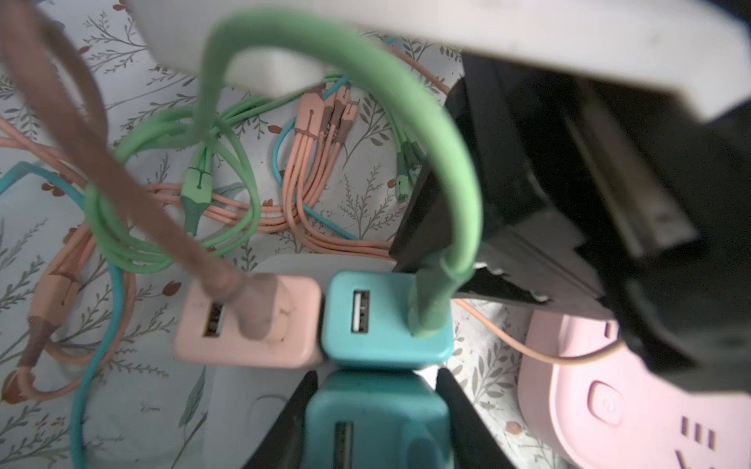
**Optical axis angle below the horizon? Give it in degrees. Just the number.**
73

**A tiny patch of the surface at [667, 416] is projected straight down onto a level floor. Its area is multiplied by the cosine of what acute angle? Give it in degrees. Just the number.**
0

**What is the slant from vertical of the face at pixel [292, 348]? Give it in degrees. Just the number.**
88

